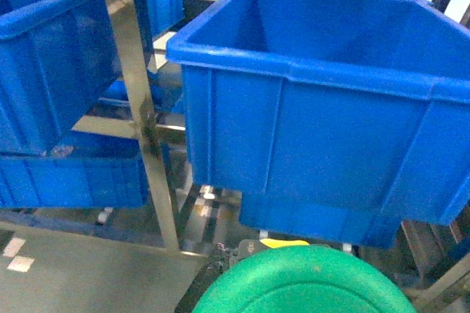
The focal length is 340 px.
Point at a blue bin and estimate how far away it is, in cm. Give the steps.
Pixel: (370, 228)
Opposite edges: (241, 209), (395, 234)
Size in pixels = √((395 - 241)² + (234 - 209)²) = 156 px
Physical size ≈ 40.4 cm
Depth = focal length × physical size / size in pixels = 340 × 40.4 / 156 = 88.1 cm
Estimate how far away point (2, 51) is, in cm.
34.6
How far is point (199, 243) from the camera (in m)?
0.88
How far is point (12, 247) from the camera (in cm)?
111.2
